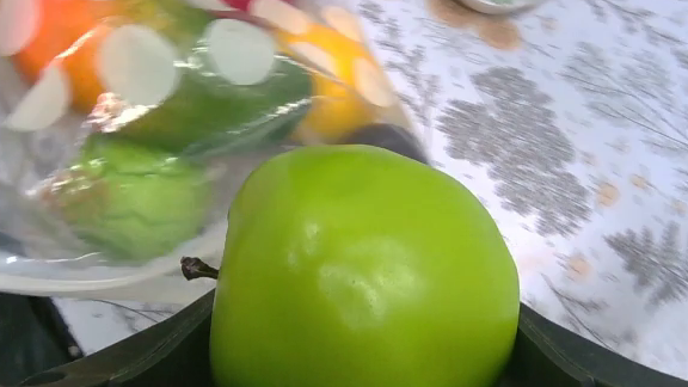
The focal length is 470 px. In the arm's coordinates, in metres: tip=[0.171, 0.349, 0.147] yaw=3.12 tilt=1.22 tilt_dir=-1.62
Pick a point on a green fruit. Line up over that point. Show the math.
Green fruit: pixel (366, 311)
Where the gripper would land: (360, 293)
Gap right in the picture ≈ -0.003 m
Gap up in the picture ≈ -0.017 m
Picture right, in the arm's axes = (cos(yaw), sin(yaw)) = (cos(3.12), sin(3.12)) = (-1.000, 0.022)
Picture up, in the arm's axes = (-sin(yaw), cos(yaw)) = (-0.022, -1.000)
Move = gap right * picture right + gap up * picture up = -0.003 * (-1.000, 0.022) + (-0.017) * (-0.022, -1.000) = (0.003, 0.017) m
Goal = tip + move = (0.171, 0.349) + (0.003, 0.017) = (0.174, 0.366) m
Length of the move = sqrt(0.003^2 + 0.017^2) = 0.017 m
Already lined up (within 0.02 m)? 0.017 < 0.02, so yes
